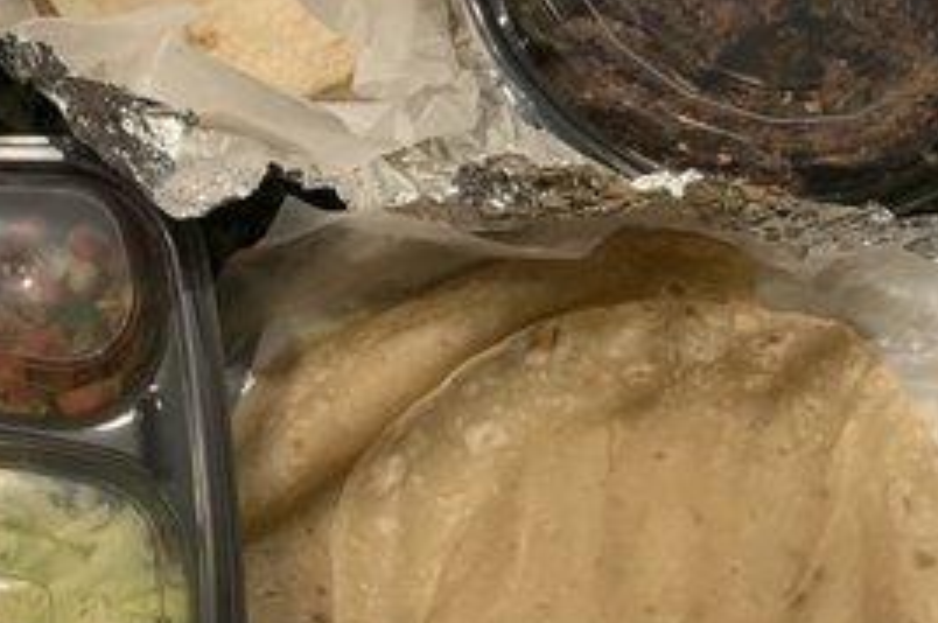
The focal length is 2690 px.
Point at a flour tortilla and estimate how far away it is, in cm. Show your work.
Location: (428, 351)
Endpoints: (239, 449), (712, 239)
Apparent span = sqrt((712 - 239)^2 + (449 - 239)^2) = 518 px
Actual span ≈ 15.1 cm
Distance from the camera = focal length * actual span / apparent span = 2690 * 15.1 / 518 = 78.4 cm
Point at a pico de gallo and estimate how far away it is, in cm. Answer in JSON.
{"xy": [12, 306], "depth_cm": 75.8}
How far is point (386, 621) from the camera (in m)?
0.766
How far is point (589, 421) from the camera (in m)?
0.783
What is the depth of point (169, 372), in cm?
75.4
